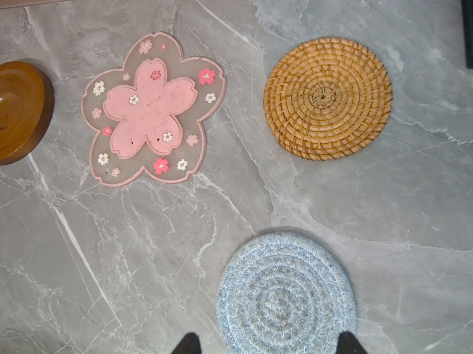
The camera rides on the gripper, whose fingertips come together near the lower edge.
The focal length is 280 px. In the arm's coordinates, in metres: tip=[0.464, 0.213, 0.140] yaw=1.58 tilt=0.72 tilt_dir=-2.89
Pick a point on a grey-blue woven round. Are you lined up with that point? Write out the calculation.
Grey-blue woven round: at (286, 305)
Where the gripper would land if it went straight down: (297, 298)
Error right in the image ≈ -0.009 m
Error up in the image ≈ -0.005 m
Image right, in the arm's axes = (cos(yaw), sin(yaw)) = (cos(1.58), sin(1.58)) = (-0.009, 1.000)
Image up, in the arm's axes = (-sin(yaw), cos(yaw)) = (-1.000, -0.009)
Move = error right × image right + error up × image up = -0.009 × (-0.009, 1.000) + (-0.005) × (-1.000, -0.009) = (0.005, -0.009) m
Target = tip + move = (0.464, 0.213) + (0.005, -0.009) = (0.469, 0.204) m
Length of the move = √(0.005² + (-0.009)²) = 0.010 m
Lined up (within 0.02 m)? 0.010 < 0.02, so yes
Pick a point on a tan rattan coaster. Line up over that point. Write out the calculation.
Tan rattan coaster: at (327, 93)
Where the gripper would land if it went straight down: (297, 298)
Error right in the image ≈ 0.029 m
Error up in the image ≈ 0.156 m
Image right, in the arm's axes = (cos(yaw), sin(yaw)) = (cos(1.58), sin(1.58)) = (-0.009, 1.000)
Image up, in the arm's axes = (-sin(yaw), cos(yaw)) = (-1.000, -0.009)
Move = error right × image right + error up × image up = 0.029 × (-0.009, 1.000) + 0.156 × (-1.000, -0.009) = (-0.156, 0.028) m
Target = tip + move = (0.464, 0.213) + (-0.156, 0.028) = (0.308, 0.241) m
Length of the move = √((-0.156)² + 0.028²) = 0.158 m
Already lined up (within 0.02 m)? 0.158 ≥ 0.02, so no
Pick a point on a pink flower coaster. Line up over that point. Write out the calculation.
Pink flower coaster: at (147, 103)
Where the gripper would land if it went straight down: (297, 298)
Error right in the image ≈ -0.143 m
Error up in the image ≈ 0.167 m
Image right, in the arm's axes = (cos(yaw), sin(yaw)) = (cos(1.58), sin(1.58)) = (-0.009, 1.000)
Image up, in the arm's axes = (-sin(yaw), cos(yaw)) = (-1.000, -0.009)
Move = error right × image right + error up × image up = -0.143 × (-0.009, 1.000) + 0.167 × (-1.000, -0.009) = (-0.166, -0.145) m
Target = tip + move = (0.464, 0.213) + (-0.166, -0.145) = (0.298, 0.068) m
Length of the move = √((-0.166)² + (-0.145)²) = 0.220 m
Already lined up (within 0.02 m)? 0.220 ≥ 0.02, so no
